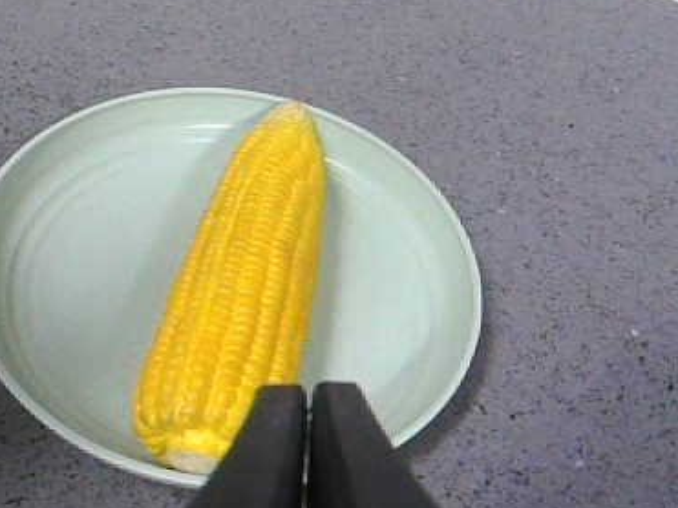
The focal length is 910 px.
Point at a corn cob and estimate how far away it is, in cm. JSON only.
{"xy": [233, 328], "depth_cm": 30.0}
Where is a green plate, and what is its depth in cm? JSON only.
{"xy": [83, 225], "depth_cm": 37.2}
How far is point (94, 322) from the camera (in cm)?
34.2
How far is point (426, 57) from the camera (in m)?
0.51
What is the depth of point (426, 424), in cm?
34.5
